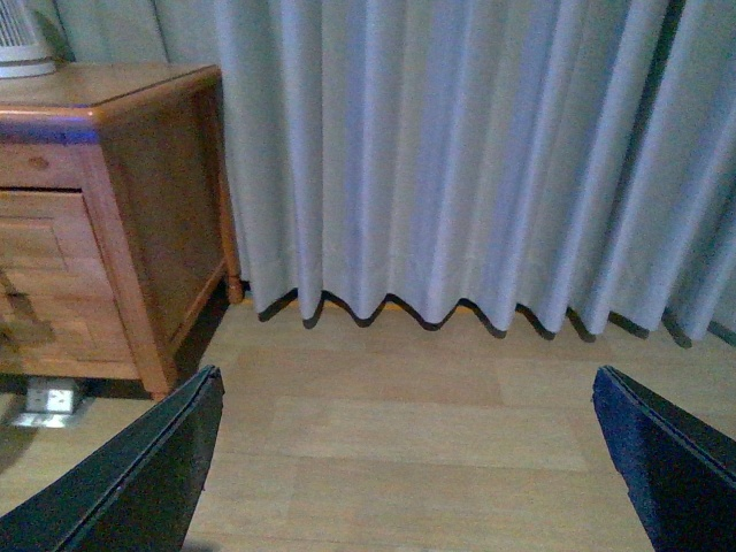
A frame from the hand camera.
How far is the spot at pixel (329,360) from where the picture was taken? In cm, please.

92.1

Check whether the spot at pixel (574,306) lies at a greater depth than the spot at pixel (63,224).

Yes

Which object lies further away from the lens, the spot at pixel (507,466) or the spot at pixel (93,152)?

spot at pixel (507,466)

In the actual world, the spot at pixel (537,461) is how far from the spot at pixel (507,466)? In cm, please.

5.1

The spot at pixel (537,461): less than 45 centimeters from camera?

No

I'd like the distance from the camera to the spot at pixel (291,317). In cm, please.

103.8

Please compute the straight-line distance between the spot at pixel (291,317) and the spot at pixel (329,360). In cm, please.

16.9

